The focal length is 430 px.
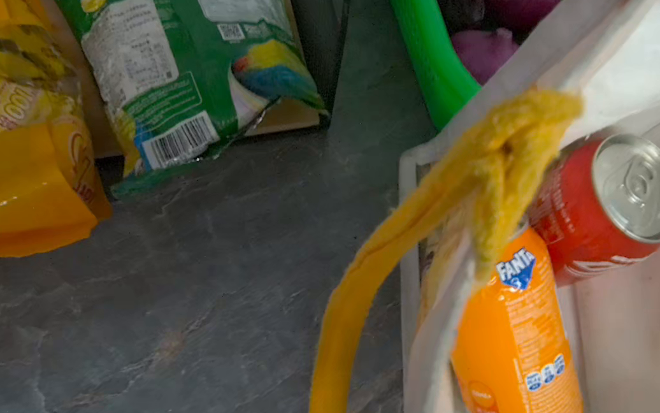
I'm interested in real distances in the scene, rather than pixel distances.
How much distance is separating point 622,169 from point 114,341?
0.933 feet

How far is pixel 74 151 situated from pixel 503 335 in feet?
0.70

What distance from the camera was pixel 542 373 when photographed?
0.20m

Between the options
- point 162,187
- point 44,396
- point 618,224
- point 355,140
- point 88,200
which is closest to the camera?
point 618,224

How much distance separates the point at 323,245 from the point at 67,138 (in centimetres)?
14.2

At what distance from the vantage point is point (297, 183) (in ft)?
0.98

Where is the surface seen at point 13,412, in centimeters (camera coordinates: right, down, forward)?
(-15.6, 9.8, 24.7)

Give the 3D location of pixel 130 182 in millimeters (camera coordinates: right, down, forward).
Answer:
(-97, -11, 238)

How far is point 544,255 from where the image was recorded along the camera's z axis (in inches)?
7.87

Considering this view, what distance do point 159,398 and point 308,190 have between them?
141 millimetres

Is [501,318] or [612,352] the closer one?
[501,318]

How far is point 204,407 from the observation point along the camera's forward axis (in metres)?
0.25

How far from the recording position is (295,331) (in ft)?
0.88

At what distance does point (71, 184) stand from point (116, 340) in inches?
3.68

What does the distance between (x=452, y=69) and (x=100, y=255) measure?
0.22 meters

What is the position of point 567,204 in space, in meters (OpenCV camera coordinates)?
(0.120, -0.001, 0.197)

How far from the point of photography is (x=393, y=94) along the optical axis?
327 mm

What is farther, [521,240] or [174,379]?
[174,379]

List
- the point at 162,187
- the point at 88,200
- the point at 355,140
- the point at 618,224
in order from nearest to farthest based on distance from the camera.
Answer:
the point at 618,224
the point at 88,200
the point at 162,187
the point at 355,140

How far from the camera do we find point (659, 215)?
7.41 inches

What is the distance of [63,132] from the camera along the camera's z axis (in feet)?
0.72

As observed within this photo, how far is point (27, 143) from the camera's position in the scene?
8.40 inches

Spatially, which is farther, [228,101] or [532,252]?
[228,101]
